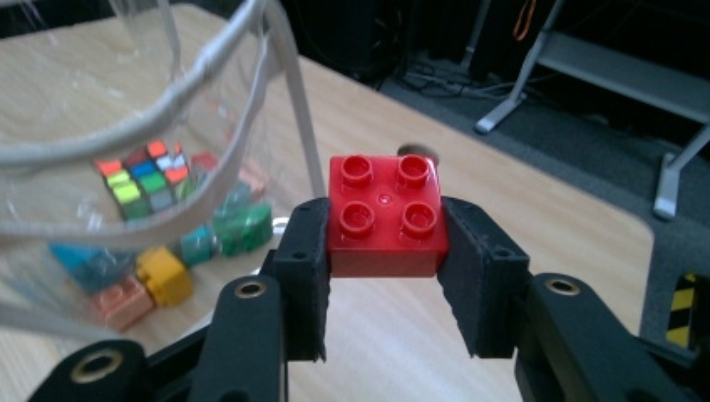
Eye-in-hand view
Could you estimate how far the red four-stud building brick at (x=385, y=215) is from the camera, in cm?
9.7 cm.
Could you estimate how far the spot at pixel (x=154, y=295) is from the camera, in cm?
25.1 cm.
Could you estimate how far the spot at pixel (x=195, y=215) is from the camera, in cm?
13.7 cm.
Could you estimate how far the spot at pixel (x=682, y=134) is from the camera, in cm?
172.2 cm.
